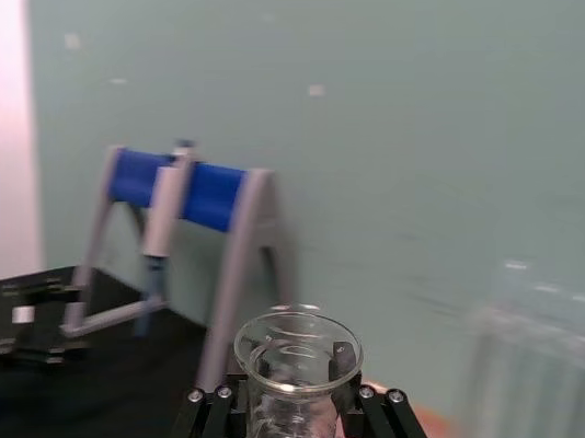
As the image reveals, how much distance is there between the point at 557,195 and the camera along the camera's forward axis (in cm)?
35.3

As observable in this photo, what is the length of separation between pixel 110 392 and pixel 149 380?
47 millimetres

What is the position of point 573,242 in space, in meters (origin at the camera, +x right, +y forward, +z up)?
(0.223, 0.350, -0.019)

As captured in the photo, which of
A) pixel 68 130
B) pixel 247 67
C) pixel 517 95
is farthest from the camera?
pixel 68 130

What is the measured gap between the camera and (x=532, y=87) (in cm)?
35.4

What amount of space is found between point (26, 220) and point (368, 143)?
94.7cm

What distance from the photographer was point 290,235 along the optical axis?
1.767ft

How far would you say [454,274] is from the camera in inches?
16.35

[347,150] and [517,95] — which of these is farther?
[347,150]

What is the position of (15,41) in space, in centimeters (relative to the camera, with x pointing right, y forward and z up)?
(-61.4, 92.5, 39.6)

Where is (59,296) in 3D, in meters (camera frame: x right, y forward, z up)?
(-0.243, 0.437, -0.081)

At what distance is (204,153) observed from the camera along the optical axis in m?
0.621

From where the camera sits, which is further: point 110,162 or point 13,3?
point 13,3

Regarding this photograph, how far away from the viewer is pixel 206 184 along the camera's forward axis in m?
0.478

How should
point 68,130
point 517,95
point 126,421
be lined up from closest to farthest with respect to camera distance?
point 517,95 → point 126,421 → point 68,130

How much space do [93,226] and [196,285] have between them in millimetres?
180

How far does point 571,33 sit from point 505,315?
233 millimetres

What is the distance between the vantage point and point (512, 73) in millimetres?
362

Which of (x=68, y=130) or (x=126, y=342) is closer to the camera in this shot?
(x=126, y=342)

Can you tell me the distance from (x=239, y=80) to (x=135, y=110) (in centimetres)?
25.4

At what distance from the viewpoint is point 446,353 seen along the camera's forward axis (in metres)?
0.430

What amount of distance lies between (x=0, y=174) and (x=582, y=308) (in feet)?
3.665

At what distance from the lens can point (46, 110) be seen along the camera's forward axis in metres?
0.928
